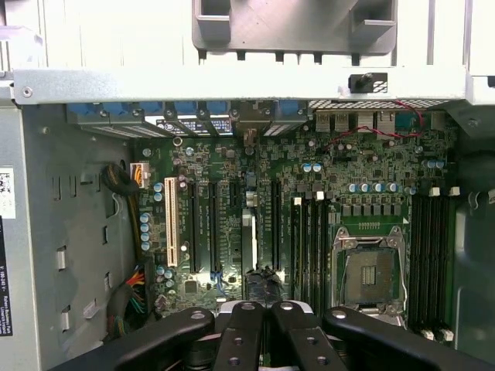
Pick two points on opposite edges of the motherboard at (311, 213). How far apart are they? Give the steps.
Actual span ≈ 27.5 cm
Edge pixels: (140, 213), (412, 214)
Span in the image = sqrt((412 - 140)^2 + (214 - 213)^2) = 272 px
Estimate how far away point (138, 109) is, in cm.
18.8
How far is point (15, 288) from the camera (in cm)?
15.8
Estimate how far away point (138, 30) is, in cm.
30.3
